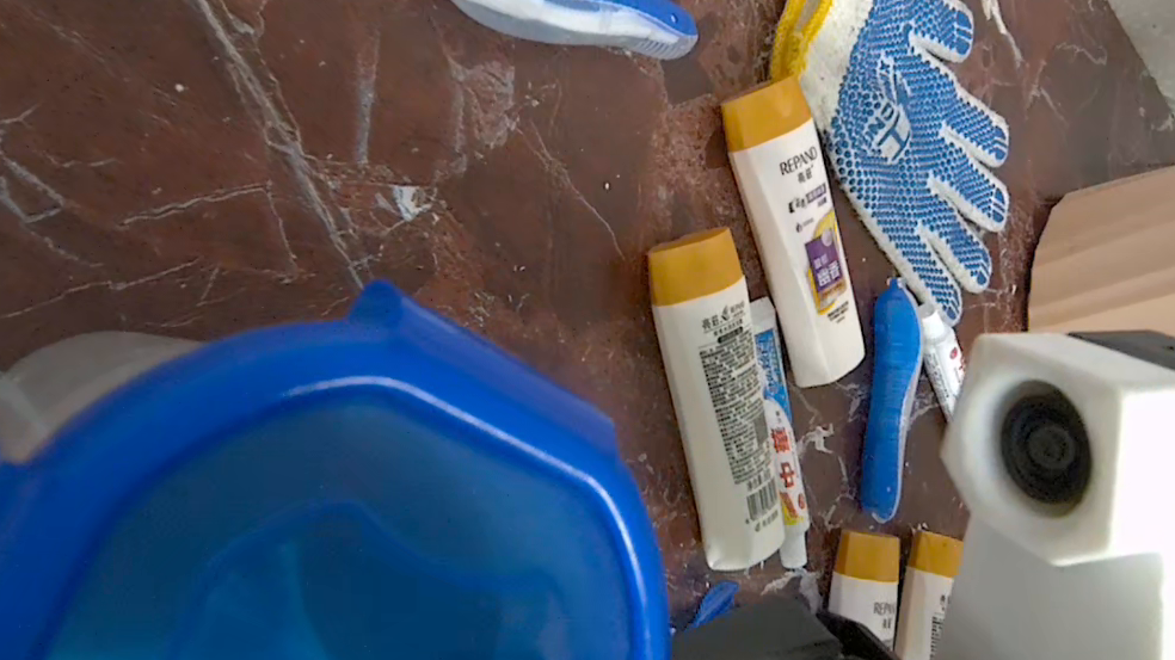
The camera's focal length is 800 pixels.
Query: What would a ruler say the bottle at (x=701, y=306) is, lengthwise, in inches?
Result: 4.7
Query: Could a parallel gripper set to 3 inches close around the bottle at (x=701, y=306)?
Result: yes
